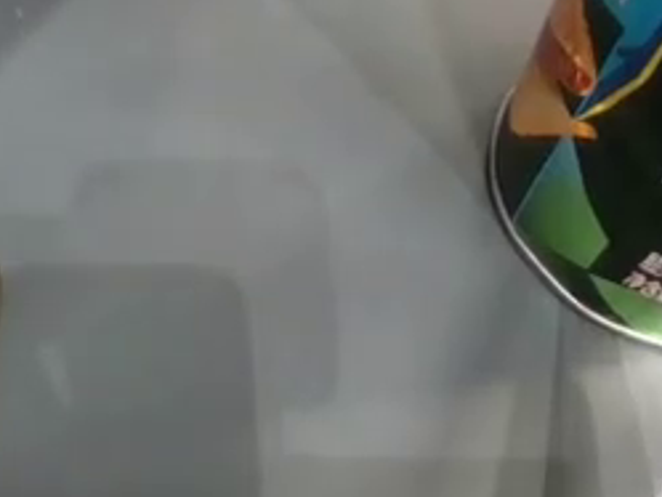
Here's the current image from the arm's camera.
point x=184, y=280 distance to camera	5.9 in
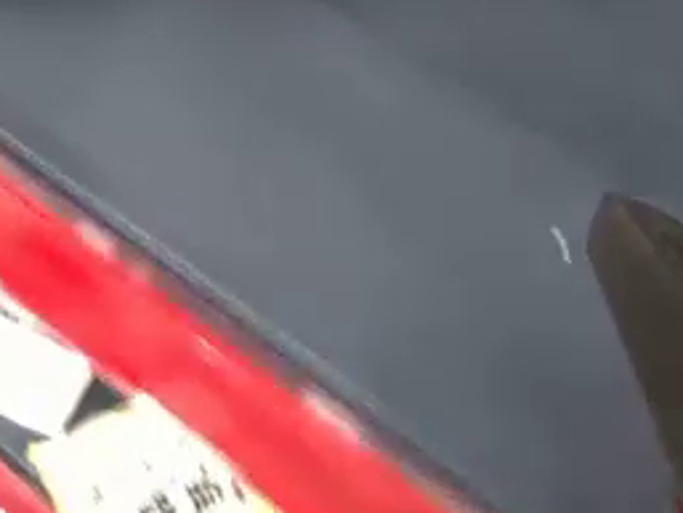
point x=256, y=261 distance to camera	10.7 in
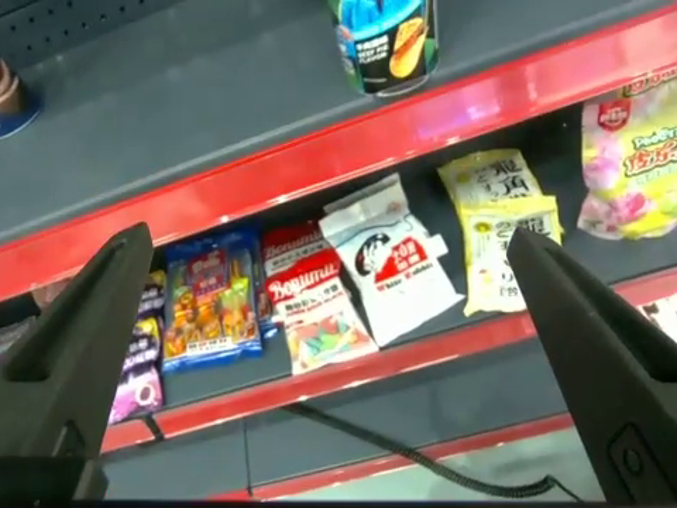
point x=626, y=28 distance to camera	12.1 in
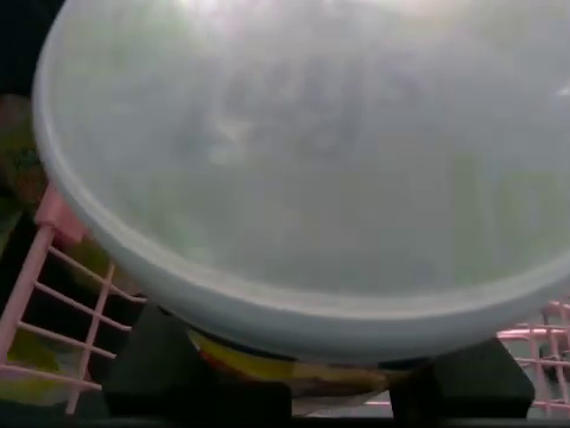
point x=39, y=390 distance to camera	12.6 in
